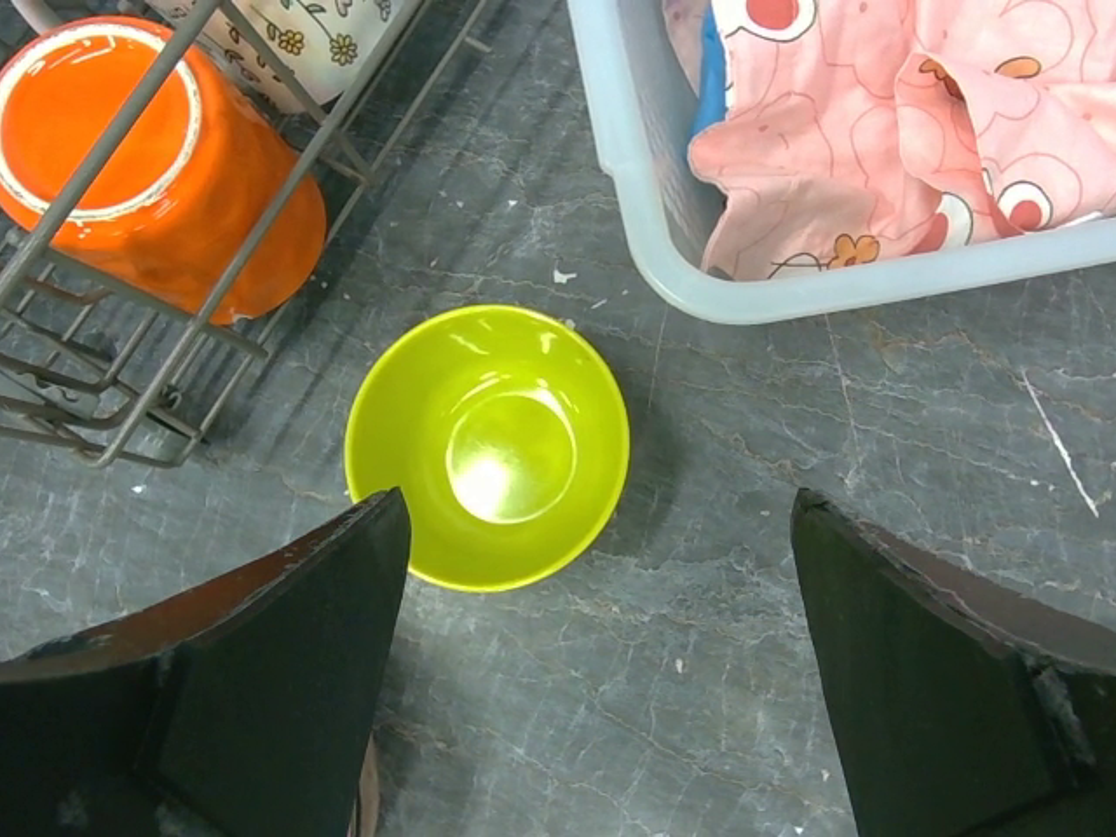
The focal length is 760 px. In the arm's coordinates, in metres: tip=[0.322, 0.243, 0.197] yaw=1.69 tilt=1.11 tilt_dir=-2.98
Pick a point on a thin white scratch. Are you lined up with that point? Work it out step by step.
Thin white scratch: at (1059, 445)
Spot straight below the gripper: (642, 549)
Error right in the image ≈ 0.179 m
Error up in the image ≈ 0.043 m
Image right, in the arm's axes = (cos(yaw), sin(yaw)) = (cos(1.69), sin(1.69)) = (-0.119, 0.993)
Image up, in the arm's axes = (-sin(yaw), cos(yaw)) = (-0.993, -0.119)
Move = error right × image right + error up × image up = 0.179 × (-0.119, 0.993) + 0.043 × (-0.993, -0.119) = (-0.064, 0.173) m
New position = tip + move = (0.322, 0.243) + (-0.064, 0.173) = (0.258, 0.416) m
Distance to move = √((-0.064)² + 0.173²) = 0.184 m
Lined up (within 0.02 m)? 0.184 ≥ 0.02, so no
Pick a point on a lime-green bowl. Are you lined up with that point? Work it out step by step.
Lime-green bowl: at (489, 426)
Spot straight below the gripper: (642, 549)
Error right in the image ≈ -0.067 m
Error up in the image ≈ 0.055 m
Image right, in the arm's axes = (cos(yaw), sin(yaw)) = (cos(1.69), sin(1.69)) = (-0.119, 0.993)
Image up, in the arm's axes = (-sin(yaw), cos(yaw)) = (-0.993, -0.119)
Move = error right × image right + error up × image up = -0.067 × (-0.119, 0.993) + 0.055 × (-0.993, -0.119) = (-0.047, -0.073) m
New position = tip + move = (0.322, 0.243) + (-0.047, -0.073) = (0.275, 0.170) m
Distance to move = √((-0.047)² + (-0.073)²) = 0.087 m
Lined up (within 0.02 m)? 0.087 ≥ 0.02, so no
